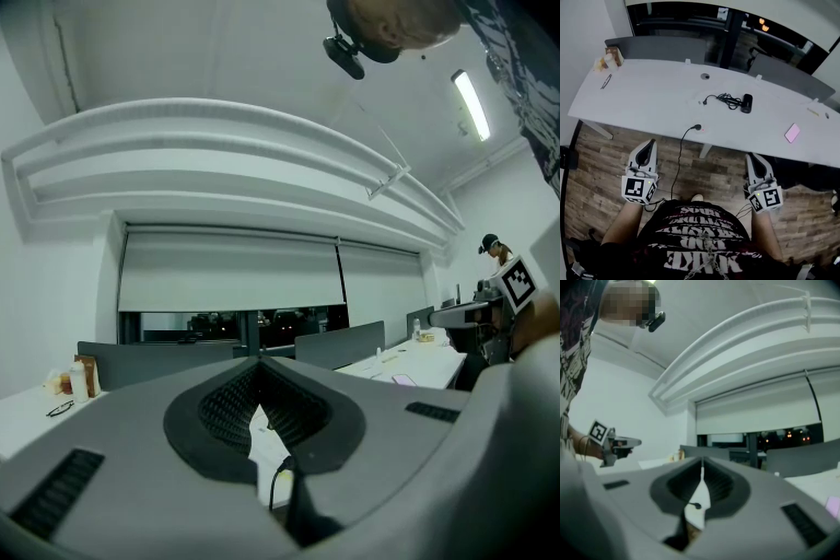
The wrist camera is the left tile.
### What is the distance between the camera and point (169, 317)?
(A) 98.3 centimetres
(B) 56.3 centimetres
A

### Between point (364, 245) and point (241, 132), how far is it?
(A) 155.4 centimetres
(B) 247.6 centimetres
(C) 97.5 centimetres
A

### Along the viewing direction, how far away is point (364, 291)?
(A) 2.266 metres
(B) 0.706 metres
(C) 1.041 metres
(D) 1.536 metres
D

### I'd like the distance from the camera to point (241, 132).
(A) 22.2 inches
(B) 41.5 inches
B

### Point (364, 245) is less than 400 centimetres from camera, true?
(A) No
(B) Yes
B

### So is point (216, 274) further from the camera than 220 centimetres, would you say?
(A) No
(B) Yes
A

